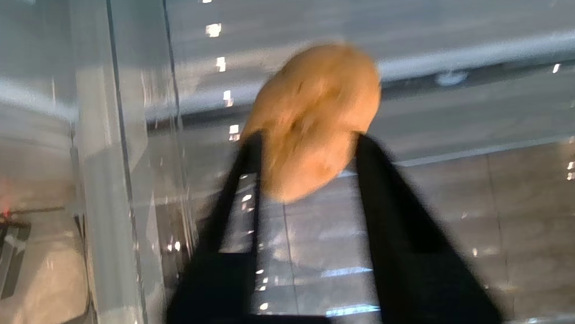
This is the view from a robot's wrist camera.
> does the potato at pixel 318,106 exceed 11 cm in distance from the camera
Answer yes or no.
Yes
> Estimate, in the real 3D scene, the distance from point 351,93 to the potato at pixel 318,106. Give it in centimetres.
Approx. 1.7 cm
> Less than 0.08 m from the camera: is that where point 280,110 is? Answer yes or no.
No
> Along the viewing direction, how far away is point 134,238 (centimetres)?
Approx. 19.6 cm
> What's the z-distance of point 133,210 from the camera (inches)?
Approx. 7.9 in
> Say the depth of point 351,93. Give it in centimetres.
Approx. 18.2 cm
